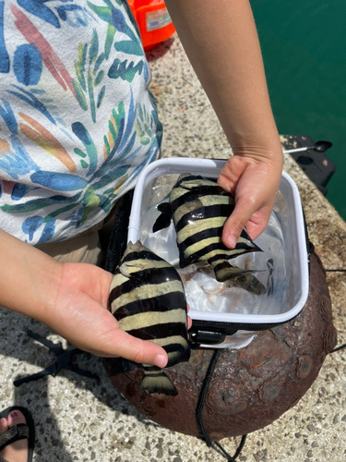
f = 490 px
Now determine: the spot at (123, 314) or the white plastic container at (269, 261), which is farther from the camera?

the white plastic container at (269, 261)

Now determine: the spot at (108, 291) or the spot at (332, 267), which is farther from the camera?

the spot at (332, 267)

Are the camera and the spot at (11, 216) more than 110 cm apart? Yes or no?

no

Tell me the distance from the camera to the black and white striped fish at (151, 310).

around 45.3 cm

